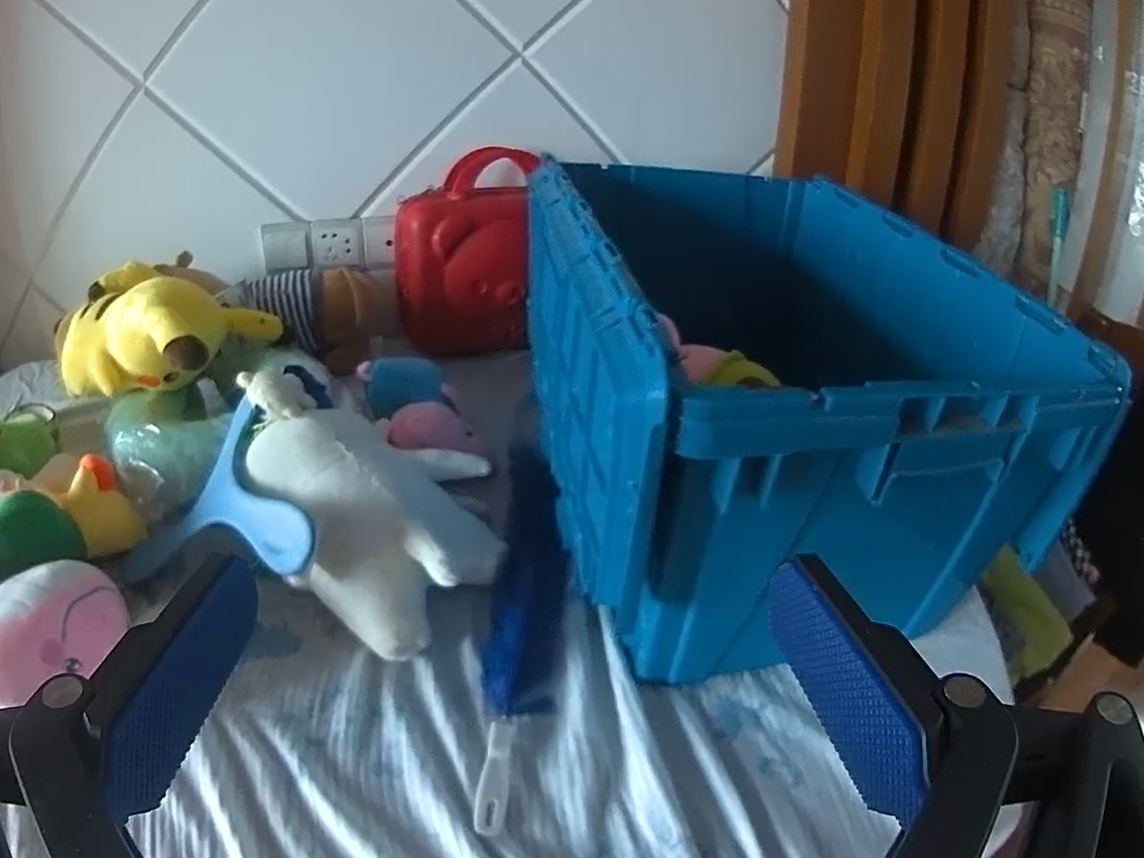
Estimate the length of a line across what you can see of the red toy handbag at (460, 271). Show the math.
Physical size ~ 29.3 cm
Edges: (454, 354), (469, 153)
Apparent size = sqrt((469 - 454)**2 + (354 - 153)**2) = 202 px
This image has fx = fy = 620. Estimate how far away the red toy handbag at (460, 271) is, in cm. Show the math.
Depth = focal length * physical size / apparent size = 620 * 29.3 / 202 = 89.9 cm
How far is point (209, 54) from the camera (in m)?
0.78
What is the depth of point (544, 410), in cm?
58.5
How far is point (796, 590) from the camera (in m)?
0.10
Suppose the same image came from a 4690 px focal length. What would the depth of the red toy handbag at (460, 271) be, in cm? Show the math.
Depth = focal length * physical size / apparent size = 4690 * 29.3 / 202 = 680.3 cm
